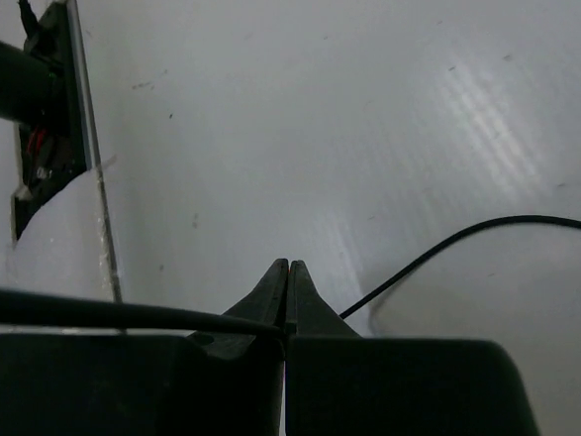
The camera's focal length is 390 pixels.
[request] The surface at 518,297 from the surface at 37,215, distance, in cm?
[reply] That's roughly 37.0cm.
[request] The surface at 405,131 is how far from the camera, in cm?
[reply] It's 16.8cm away.
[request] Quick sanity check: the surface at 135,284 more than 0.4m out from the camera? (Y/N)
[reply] N
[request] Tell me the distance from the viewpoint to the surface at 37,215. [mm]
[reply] Somewhere near 345mm.
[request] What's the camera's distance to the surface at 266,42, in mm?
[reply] Somewhere near 225mm.
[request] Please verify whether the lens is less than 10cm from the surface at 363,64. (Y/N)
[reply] N
